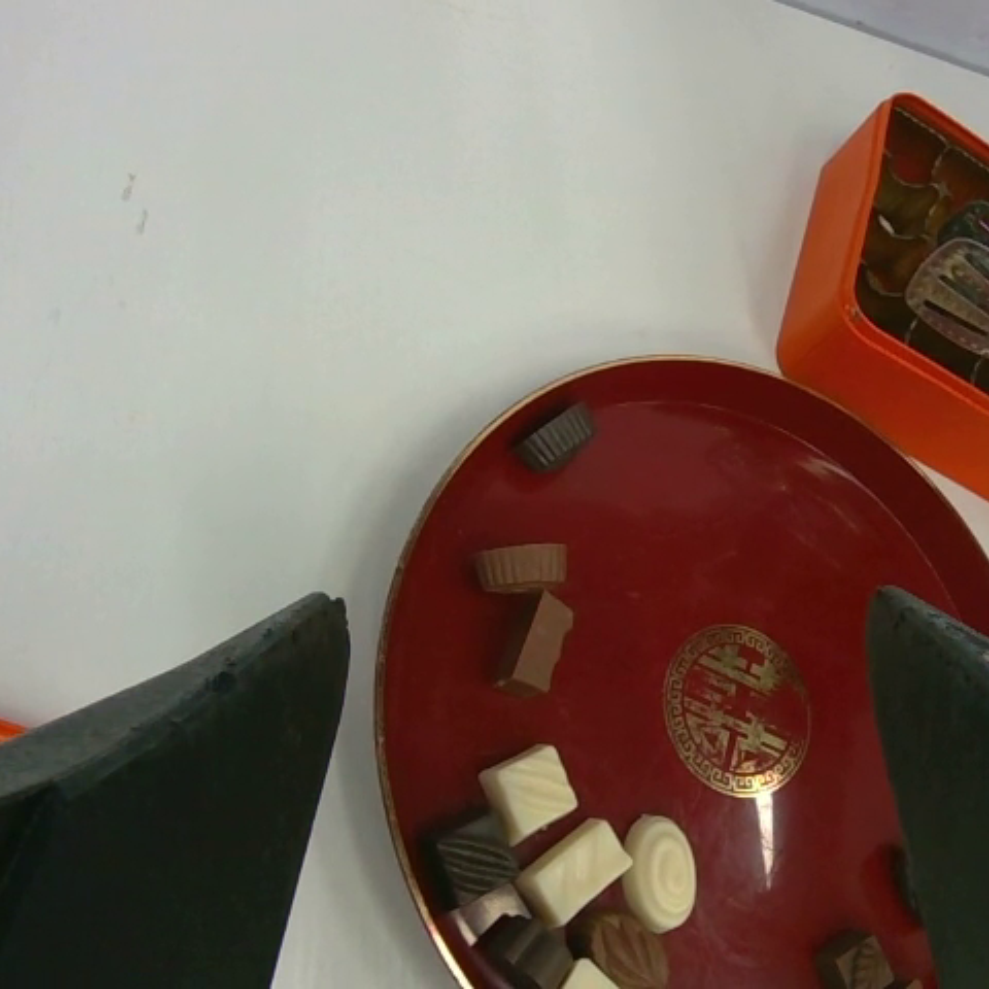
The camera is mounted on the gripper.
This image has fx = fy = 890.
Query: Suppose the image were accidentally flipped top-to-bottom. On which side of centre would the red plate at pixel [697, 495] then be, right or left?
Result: Right.
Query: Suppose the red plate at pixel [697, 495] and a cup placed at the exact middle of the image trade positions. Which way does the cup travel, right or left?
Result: Right.
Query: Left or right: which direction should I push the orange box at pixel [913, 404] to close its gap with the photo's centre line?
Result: Left.
